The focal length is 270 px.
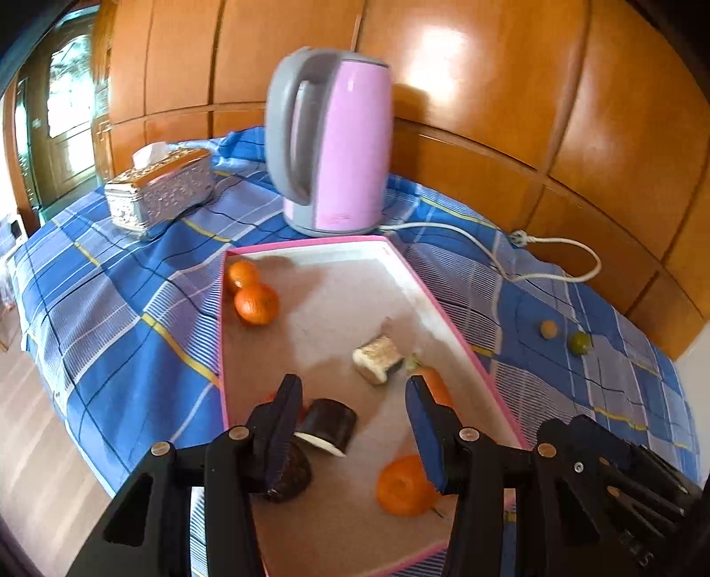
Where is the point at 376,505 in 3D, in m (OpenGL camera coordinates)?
(0.016, -0.127, -0.142)

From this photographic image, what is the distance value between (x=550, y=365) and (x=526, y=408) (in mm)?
88

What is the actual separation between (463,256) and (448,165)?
0.660 ft

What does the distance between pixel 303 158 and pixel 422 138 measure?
269 millimetres

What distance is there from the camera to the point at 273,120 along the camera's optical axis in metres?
0.203

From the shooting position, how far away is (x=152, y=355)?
0.605ft

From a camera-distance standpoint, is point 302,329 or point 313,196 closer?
point 302,329

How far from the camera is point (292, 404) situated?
99 mm

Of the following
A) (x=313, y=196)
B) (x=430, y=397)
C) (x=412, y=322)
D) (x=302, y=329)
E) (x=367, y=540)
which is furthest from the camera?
(x=313, y=196)

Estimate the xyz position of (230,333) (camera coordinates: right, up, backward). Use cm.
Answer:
(-10.1, -2.0, -21.2)

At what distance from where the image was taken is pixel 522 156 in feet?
1.167

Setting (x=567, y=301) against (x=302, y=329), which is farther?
(x=567, y=301)

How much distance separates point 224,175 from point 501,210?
0.550 metres

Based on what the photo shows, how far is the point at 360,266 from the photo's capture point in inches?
12.28

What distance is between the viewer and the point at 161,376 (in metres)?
0.175

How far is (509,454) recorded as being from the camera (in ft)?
0.222

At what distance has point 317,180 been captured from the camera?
289 mm

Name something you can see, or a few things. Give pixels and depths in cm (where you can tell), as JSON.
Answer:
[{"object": "pink-rimmed tray", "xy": [423, 292], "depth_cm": 26.0}, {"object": "silver tissue box", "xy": [157, 195], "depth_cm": 29.2}, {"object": "carrot", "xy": [437, 386]}]
